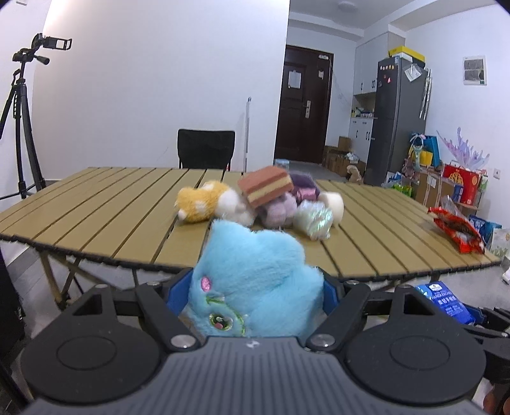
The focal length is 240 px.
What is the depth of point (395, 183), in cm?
236.5
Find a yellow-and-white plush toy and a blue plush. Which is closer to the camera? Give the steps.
Yellow-and-white plush toy: at (216, 199), depth ≈ 39.5 cm
Blue plush: at (254, 286), depth ≈ 11.4 cm
Compare the depths: 11.4 < 39.5
Answer: blue plush
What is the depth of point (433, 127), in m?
2.19
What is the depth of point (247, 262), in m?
0.12
